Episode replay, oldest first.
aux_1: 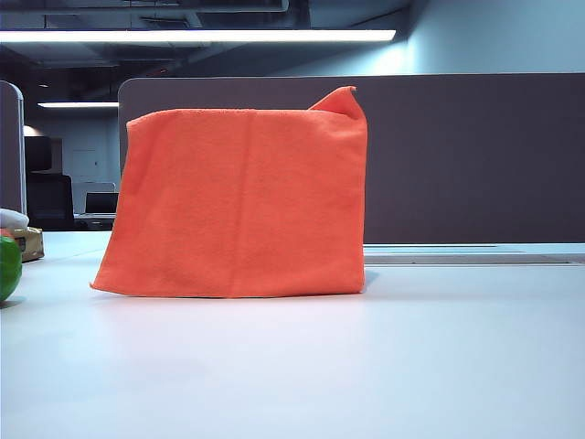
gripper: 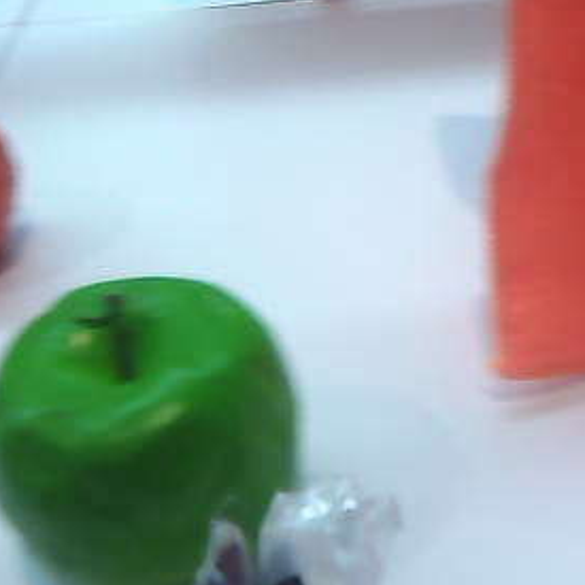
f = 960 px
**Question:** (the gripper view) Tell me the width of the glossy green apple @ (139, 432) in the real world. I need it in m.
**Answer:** 0.076 meters.

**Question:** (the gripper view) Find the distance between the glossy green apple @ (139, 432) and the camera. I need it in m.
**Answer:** 0.216 meters.

